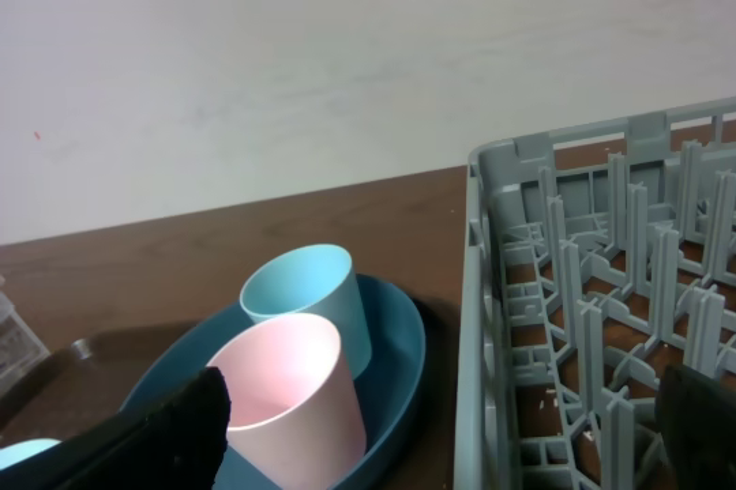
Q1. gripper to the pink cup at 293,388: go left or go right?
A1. Left.

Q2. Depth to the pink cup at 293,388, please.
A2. 26 cm.

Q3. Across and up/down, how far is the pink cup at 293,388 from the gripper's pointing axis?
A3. Left by 8 cm / down by 11 cm.

